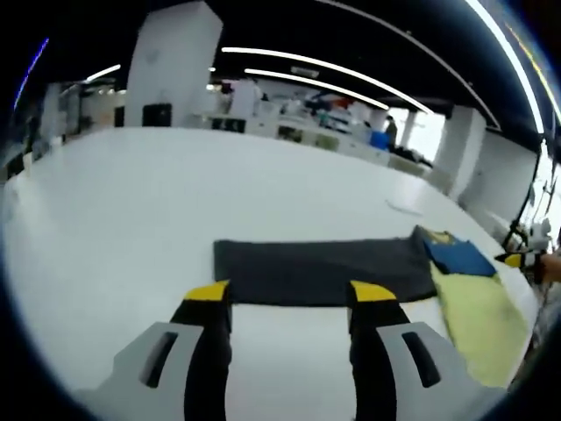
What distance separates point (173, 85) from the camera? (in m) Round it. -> 1.67
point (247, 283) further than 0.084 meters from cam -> yes
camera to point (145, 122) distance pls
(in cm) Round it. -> 154
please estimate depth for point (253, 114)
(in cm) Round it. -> 203
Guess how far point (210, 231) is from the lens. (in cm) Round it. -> 23
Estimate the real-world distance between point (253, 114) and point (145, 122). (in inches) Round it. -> 54
